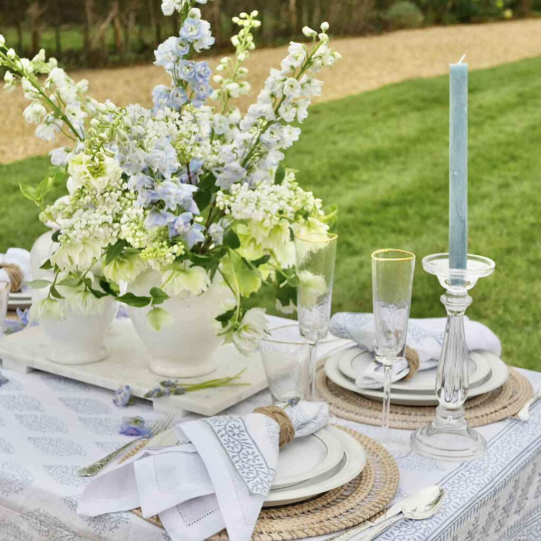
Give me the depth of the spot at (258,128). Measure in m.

1.76 m.

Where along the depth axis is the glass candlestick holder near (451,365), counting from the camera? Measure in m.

1.61 m.

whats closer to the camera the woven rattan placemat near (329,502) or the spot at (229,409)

The woven rattan placemat near (329,502).

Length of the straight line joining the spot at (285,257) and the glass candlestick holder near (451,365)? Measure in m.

0.35 m.

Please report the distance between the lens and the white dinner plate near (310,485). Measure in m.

1.48 m.

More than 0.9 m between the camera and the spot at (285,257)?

Yep.

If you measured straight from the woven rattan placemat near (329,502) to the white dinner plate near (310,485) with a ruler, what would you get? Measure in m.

0.03 m.

